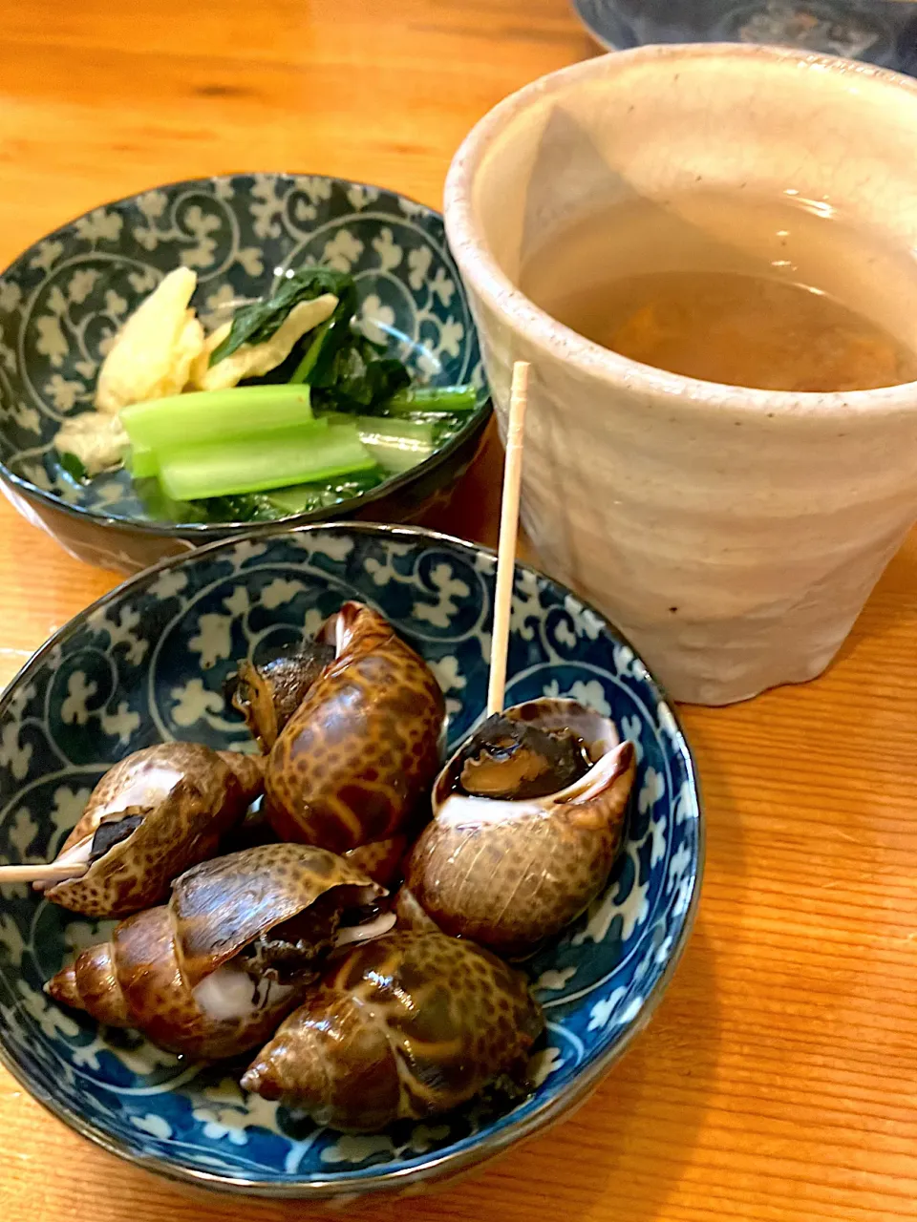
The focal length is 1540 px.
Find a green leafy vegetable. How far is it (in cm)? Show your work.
Pixel: (265, 462)
Edge pixels: (159, 476), (365, 448)
Span in the image = √((365 − 159)² + (476 − 448)²) = 208 px
True span ≈ 3.9 cm
Distance = focal length × true span ÷ span in the image = 1540 × 3.9 ÷ 208 = 28.9 cm
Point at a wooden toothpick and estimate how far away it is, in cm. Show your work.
Pixel: (506, 537)
Edge pixels: (489, 715), (521, 361)
Span in the image = √((521 − 489)² + (715 − 361)²) = 355 px
True span ≈ 5.2 cm
Distance = focal length × true span ÷ span in the image = 1540 × 5.2 ÷ 355 = 22.6 cm
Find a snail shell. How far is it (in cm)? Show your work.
Pixel: (222, 950)
Edge pixels: (92, 1016), (366, 876)
Span in the image = √((366 − 92)² + (1016 − 876)²) = 308 px
True span ≈ 4.1 cm
Distance = focal length × true span ÷ span in the image = 1540 × 4.1 ÷ 308 = 20.5 cm
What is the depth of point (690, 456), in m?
0.21
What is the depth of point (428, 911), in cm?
21.5
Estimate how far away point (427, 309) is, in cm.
32.8
